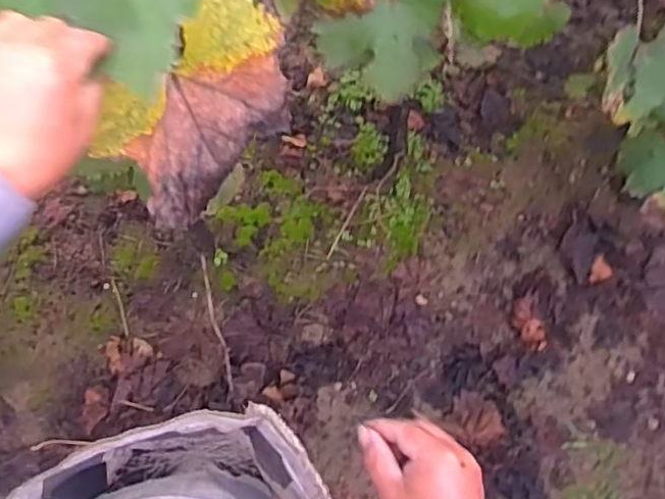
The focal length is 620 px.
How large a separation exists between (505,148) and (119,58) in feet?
4.547

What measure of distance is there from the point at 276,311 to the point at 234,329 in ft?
0.365

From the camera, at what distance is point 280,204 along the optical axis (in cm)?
159.9

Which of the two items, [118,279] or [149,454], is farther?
[118,279]

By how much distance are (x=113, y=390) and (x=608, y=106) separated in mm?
1133

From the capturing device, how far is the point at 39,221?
60.28 inches

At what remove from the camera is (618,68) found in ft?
3.223

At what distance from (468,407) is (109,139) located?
44.46 inches

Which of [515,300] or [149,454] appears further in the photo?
[515,300]

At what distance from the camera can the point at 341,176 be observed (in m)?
1.640

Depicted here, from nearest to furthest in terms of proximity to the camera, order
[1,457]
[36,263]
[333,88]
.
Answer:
1. [1,457]
2. [36,263]
3. [333,88]

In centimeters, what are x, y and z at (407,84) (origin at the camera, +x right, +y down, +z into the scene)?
(9.7, -21.6, 84.1)

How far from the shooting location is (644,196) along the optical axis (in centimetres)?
130.5

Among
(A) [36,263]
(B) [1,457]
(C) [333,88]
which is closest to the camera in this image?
(B) [1,457]

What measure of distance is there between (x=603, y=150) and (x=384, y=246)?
1.948ft

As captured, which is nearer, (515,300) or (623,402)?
(623,402)

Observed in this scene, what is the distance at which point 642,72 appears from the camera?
99.7cm

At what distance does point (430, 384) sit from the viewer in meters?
1.470

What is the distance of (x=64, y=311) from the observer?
1442 mm

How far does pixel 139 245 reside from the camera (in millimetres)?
1521

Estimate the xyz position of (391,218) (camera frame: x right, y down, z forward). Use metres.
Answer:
(0.143, -0.074, 1.567)

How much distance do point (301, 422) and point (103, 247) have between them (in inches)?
25.49

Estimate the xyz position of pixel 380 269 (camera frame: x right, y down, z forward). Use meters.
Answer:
(0.117, 0.051, 1.546)
